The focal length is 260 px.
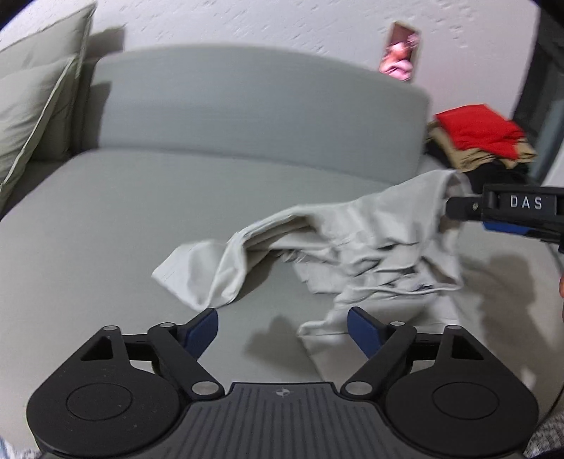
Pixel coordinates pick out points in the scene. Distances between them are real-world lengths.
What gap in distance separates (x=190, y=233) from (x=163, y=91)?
1.299ft

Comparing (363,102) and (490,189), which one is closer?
(490,189)

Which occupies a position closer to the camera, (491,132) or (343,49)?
(491,132)

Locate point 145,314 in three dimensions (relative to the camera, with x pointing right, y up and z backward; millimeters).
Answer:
(-132, -63, -216)

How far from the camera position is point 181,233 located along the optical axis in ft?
1.04

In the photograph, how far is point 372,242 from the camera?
252mm

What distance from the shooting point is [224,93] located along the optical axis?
472 millimetres

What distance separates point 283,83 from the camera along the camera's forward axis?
0.47m

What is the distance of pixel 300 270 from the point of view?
30.0 cm

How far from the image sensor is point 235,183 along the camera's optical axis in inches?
16.51

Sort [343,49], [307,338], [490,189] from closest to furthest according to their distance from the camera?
[490,189] < [307,338] < [343,49]

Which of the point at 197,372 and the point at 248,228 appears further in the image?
the point at 248,228

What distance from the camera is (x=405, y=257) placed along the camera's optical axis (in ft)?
0.73

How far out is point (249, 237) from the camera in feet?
0.82

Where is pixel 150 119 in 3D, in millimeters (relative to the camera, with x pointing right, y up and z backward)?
(-309, 291, -487)

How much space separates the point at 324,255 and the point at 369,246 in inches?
2.16

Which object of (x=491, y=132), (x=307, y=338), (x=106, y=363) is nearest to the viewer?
(x=106, y=363)

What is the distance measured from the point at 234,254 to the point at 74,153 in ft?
2.09

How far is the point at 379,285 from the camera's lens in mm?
247

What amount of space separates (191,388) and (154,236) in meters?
0.29

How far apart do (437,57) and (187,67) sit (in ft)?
2.02

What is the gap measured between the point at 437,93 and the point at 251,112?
49.2cm

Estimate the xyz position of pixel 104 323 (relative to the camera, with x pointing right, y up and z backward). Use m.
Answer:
(-0.172, -0.071, -0.198)
